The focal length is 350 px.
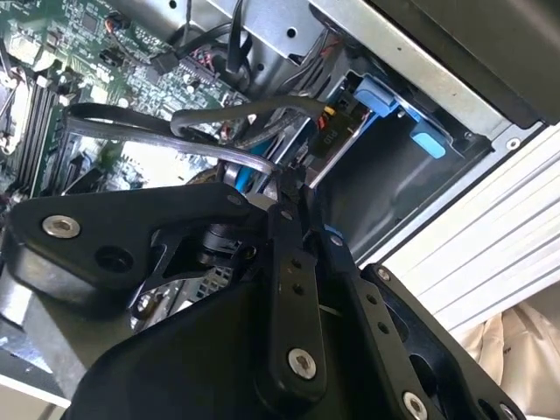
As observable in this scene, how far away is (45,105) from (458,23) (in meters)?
0.330

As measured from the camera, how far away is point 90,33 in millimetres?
276

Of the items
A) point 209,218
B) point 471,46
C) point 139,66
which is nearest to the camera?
point 209,218

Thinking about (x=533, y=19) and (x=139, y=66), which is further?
(x=139, y=66)

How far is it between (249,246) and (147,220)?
0.119 feet

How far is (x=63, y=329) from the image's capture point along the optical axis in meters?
0.063

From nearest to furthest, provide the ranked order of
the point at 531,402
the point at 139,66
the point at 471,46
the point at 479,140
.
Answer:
1. the point at 471,46
2. the point at 479,140
3. the point at 139,66
4. the point at 531,402

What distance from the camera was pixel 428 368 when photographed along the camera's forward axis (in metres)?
0.093

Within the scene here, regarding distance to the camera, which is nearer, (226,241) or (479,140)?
(226,241)

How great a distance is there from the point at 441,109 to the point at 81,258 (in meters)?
0.145

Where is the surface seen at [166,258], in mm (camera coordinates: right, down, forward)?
(-30, 13, 93)

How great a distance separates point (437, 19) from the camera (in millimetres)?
117

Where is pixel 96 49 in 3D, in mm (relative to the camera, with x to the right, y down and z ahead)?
(-150, -132, 283)

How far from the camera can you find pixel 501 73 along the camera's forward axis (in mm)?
124

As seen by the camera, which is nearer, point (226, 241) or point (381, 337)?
point (381, 337)

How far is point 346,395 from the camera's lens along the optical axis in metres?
0.070

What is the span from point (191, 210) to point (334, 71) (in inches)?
4.47

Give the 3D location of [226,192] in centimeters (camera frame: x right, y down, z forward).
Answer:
(-1.7, -0.5, 11.1)

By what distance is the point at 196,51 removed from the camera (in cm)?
26.9

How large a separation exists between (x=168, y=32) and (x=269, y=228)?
0.246 meters

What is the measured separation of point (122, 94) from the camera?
302 mm

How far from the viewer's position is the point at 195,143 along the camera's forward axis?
0.146m

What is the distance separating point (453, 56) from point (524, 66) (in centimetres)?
2.5
